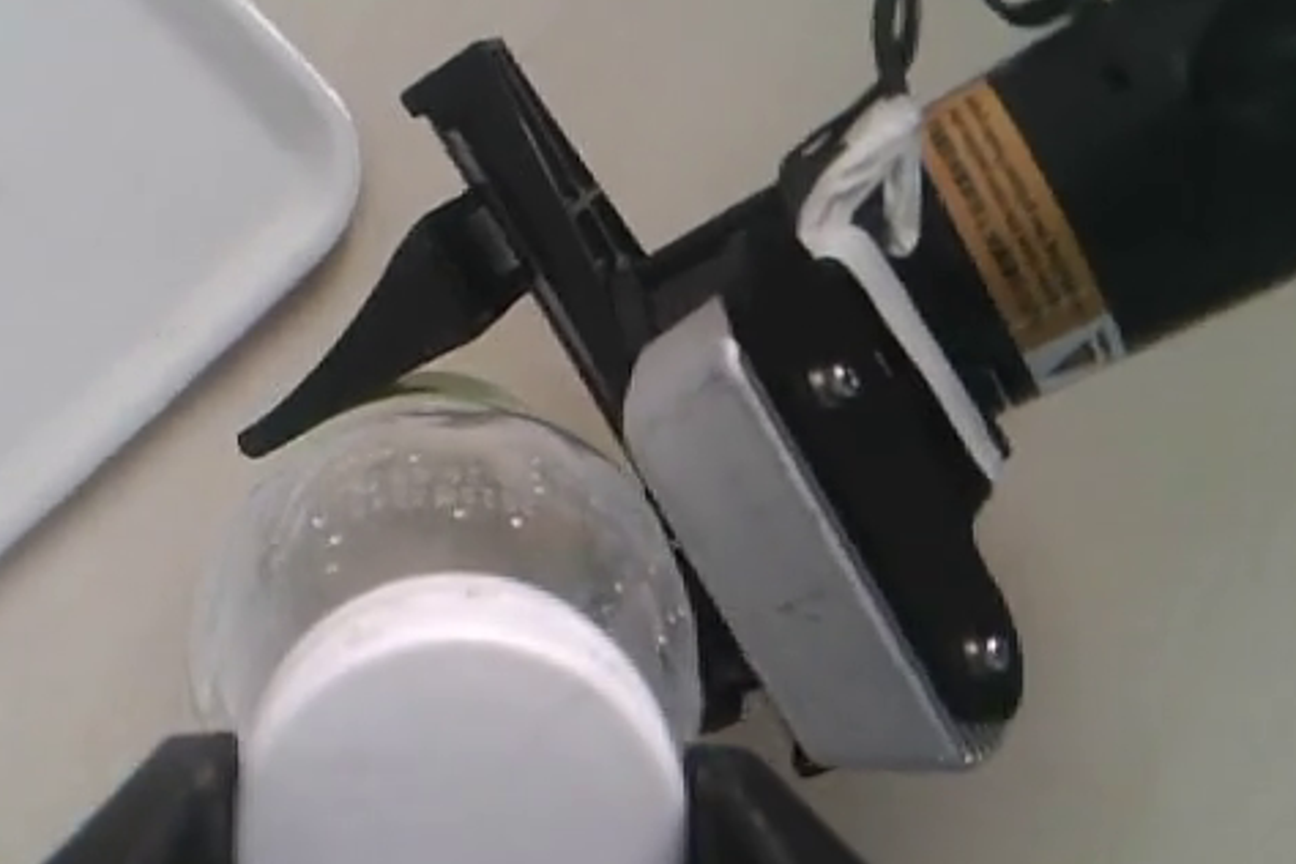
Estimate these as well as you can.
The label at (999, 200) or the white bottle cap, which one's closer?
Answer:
The white bottle cap
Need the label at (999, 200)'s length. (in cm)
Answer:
About 5.0 centimetres
